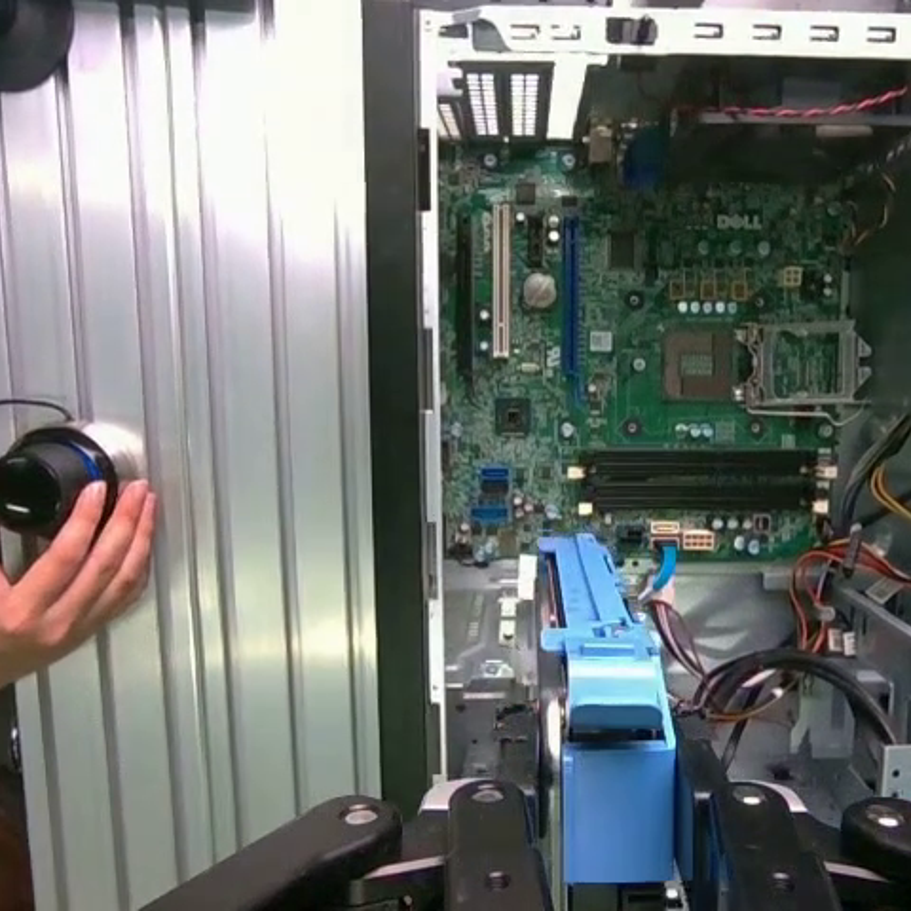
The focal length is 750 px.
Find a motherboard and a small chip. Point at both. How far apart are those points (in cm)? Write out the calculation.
Motherboard: pixel (653, 352), depth ~ 44.4 cm
Small chip: pixel (598, 340), depth ~ 44.1 cm
Difference across the image ~ 3.3 cm
Depth difference = 44.4 - 44.1 = 0.3 cm
Straight-line distance = sqrt(difference across the image**2 + depth difference**2) = sqrt(3.3**2 + 0.3**2) = 3.3 cm
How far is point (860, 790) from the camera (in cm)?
41.8
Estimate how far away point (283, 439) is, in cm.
46.0
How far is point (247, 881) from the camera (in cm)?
9.0
